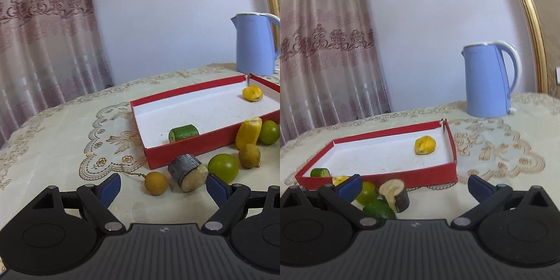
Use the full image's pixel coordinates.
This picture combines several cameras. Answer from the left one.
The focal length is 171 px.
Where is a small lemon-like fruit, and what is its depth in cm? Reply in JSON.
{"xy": [249, 155], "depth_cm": 18.3}
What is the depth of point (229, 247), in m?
0.047
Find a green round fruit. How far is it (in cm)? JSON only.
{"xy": [223, 167], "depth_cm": 17.1}
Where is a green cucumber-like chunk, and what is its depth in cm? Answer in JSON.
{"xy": [183, 132], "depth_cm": 22.2}
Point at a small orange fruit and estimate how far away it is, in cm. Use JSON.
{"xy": [156, 183], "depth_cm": 17.5}
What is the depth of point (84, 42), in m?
1.036
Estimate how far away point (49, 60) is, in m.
0.743
